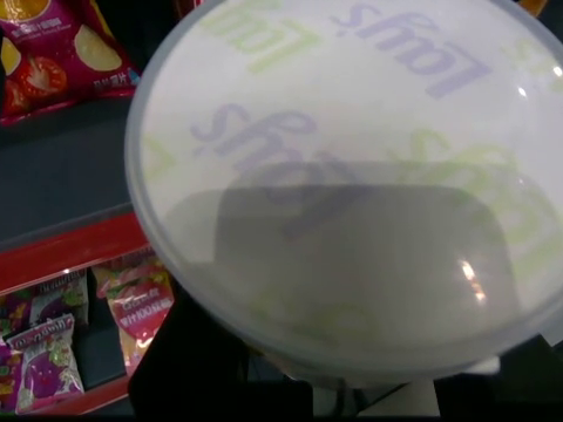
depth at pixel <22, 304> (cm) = 74
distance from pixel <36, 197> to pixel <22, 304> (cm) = 48
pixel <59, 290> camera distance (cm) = 76
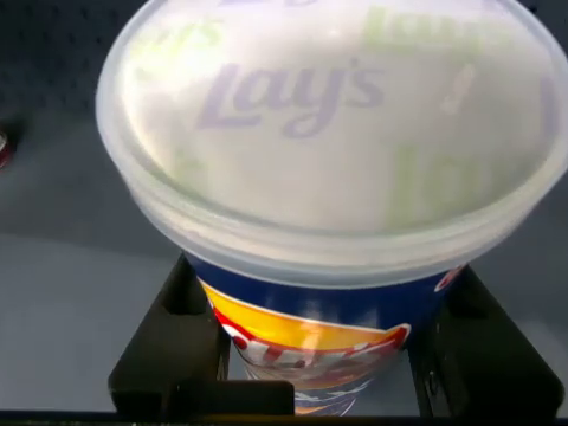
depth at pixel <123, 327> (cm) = 28
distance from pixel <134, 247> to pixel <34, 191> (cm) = 12
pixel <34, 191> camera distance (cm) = 34
